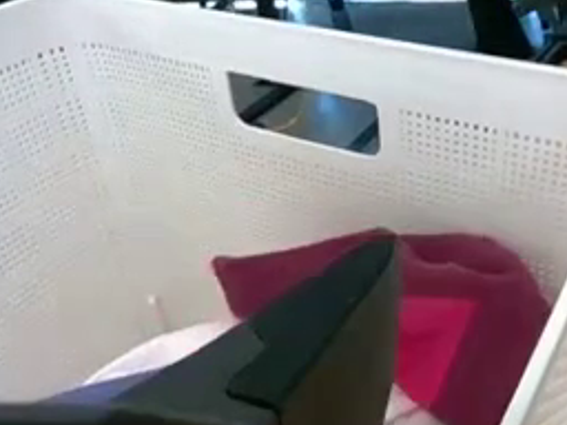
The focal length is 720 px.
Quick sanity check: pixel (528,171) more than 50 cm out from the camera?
No.

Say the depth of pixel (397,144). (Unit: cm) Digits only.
27.9

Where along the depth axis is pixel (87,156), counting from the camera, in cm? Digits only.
39.2

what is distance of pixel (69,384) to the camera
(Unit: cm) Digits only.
41.2

